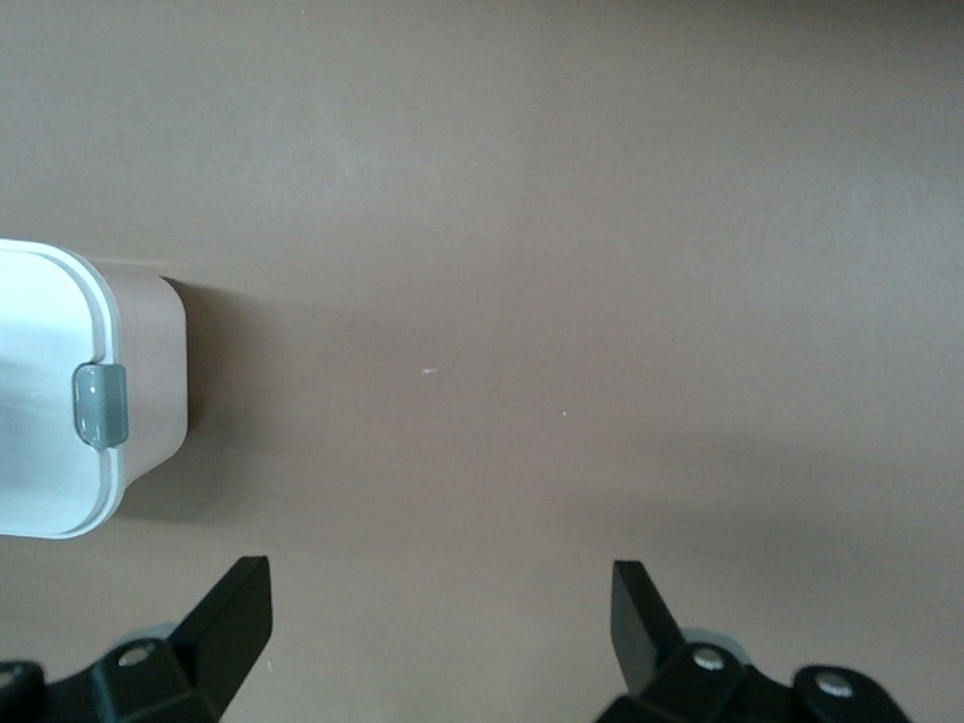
In this picture, how far from the camera is the grey clip at column 100, row 405?
A. 86 mm B. 149 mm C. 255 mm D. 439 mm
D
What's the span of the grey clip at column 100, row 405 along its longest direction?
A. 115 mm B. 68 mm
B
